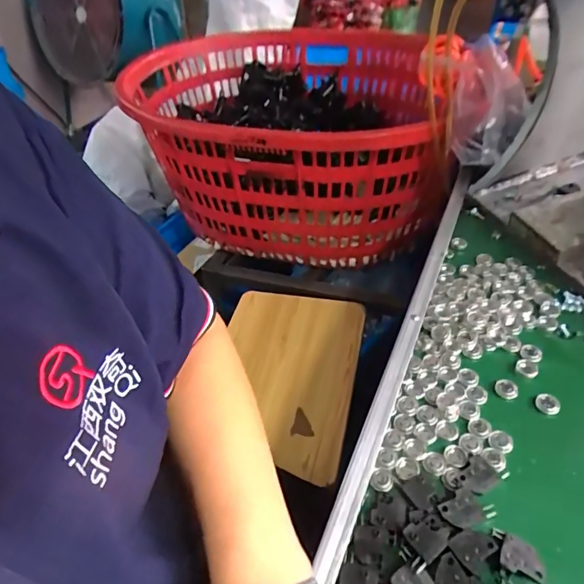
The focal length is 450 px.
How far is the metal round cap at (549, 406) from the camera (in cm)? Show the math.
Opposite edges: (534, 404), (560, 404)
Actual span: about 2.2 cm
Apparent span = 560 - 534 = 26 px
Depth = focal length * actual span / apparent span = 450 * 2.2 / 26 = 38.1 cm
